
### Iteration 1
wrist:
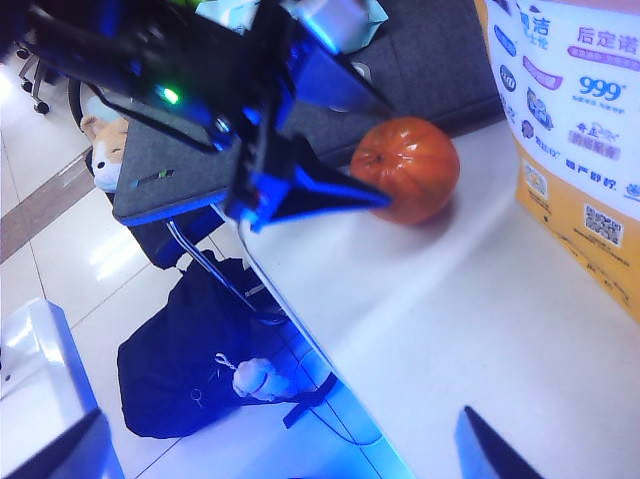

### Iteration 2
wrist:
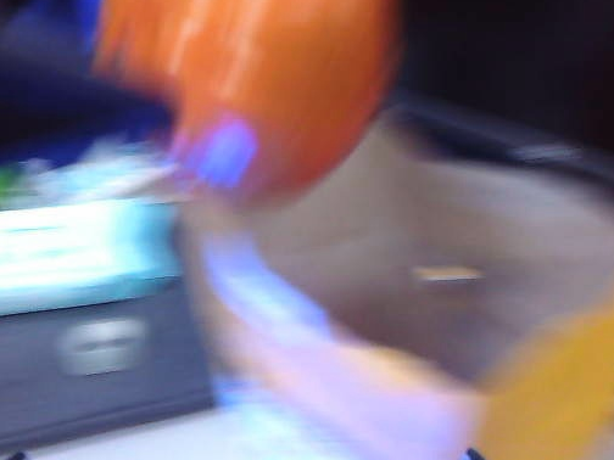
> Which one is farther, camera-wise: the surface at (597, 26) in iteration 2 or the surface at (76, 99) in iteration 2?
the surface at (597, 26) in iteration 2
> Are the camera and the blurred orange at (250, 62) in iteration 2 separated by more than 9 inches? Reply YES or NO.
NO
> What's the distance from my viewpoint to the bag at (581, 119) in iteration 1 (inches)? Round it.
approximately 7 inches
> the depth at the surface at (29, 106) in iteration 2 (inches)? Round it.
approximately 5 inches
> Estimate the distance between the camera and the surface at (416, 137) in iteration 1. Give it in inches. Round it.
approximately 12 inches
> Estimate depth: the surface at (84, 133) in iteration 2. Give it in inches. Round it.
approximately 6 inches
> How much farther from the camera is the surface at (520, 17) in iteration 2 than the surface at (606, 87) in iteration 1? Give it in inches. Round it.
10 inches
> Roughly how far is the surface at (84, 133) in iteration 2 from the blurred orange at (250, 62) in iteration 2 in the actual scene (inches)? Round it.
approximately 2 inches
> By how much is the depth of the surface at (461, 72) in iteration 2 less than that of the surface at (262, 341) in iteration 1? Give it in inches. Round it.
28 inches
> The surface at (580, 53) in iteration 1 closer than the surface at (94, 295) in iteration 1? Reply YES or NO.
YES
